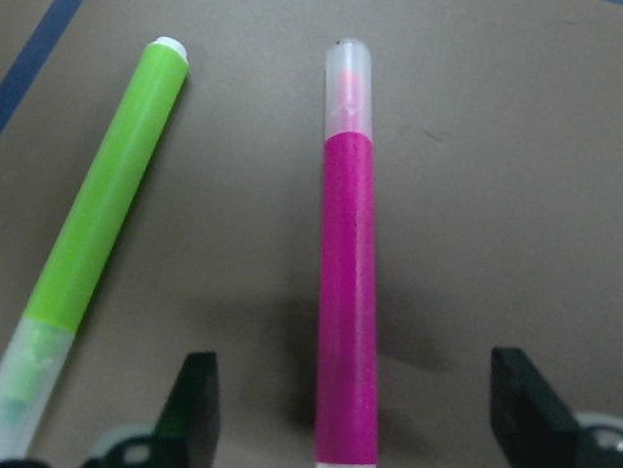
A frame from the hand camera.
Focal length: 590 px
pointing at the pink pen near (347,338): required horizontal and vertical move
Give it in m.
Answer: 0.001 left; 0.011 up
